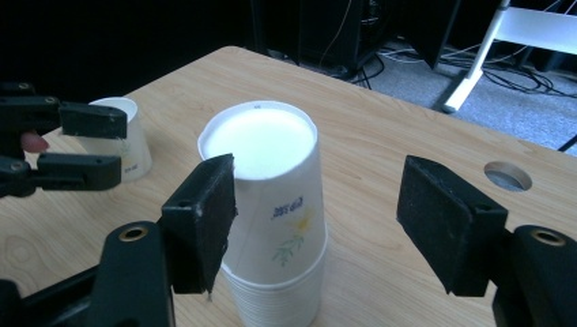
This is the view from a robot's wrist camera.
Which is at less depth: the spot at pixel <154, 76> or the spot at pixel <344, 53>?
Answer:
spot at pixel <154, 76>
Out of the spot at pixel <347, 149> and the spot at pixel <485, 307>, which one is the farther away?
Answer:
spot at pixel <347, 149>
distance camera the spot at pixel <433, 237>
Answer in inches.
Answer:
3.2
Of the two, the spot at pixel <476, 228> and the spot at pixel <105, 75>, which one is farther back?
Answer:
spot at pixel <105, 75>
